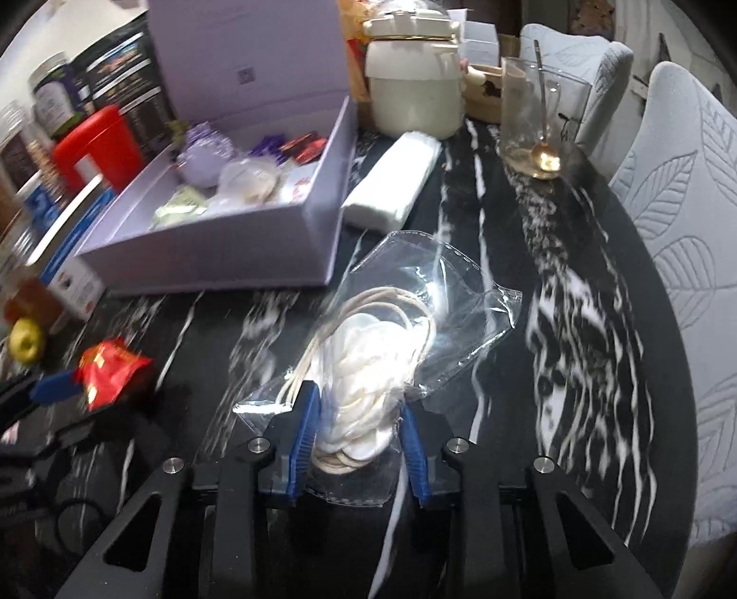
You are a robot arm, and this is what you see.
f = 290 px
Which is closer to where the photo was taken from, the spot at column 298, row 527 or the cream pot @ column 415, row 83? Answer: The spot at column 298, row 527 is nearer the lens.
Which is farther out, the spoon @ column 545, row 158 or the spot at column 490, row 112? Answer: The spot at column 490, row 112, it's more distant.
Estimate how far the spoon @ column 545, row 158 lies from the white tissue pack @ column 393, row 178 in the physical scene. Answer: roughly 15.4 centimeters
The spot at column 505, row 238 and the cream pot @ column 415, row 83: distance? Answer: Just about 16.4 centimeters.
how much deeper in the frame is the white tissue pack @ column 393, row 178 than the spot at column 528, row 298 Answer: Roughly 4.6 centimeters.
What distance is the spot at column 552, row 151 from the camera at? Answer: That's 20.4 centimeters.
